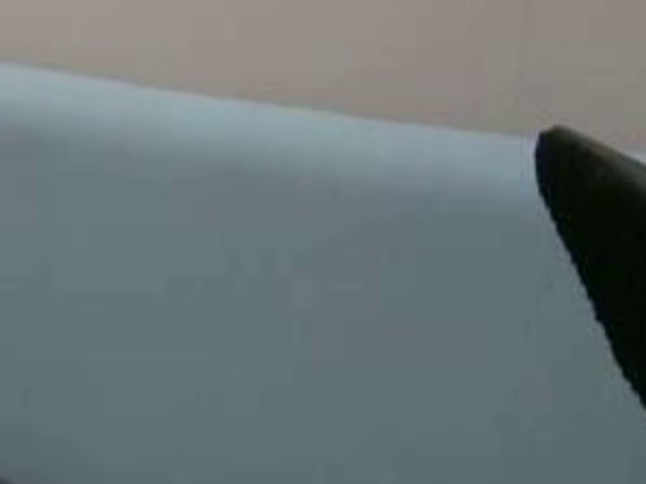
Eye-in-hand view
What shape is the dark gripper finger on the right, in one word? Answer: Tapered
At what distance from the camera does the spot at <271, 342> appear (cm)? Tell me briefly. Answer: The camera is 74.2 centimeters from the spot at <271, 342>.
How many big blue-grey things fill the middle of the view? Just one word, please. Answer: One
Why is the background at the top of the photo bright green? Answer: The background at the top is a dull pinkish beige, not bright green.
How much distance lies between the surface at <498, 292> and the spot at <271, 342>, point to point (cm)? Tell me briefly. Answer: About 22.4 centimeters apart.
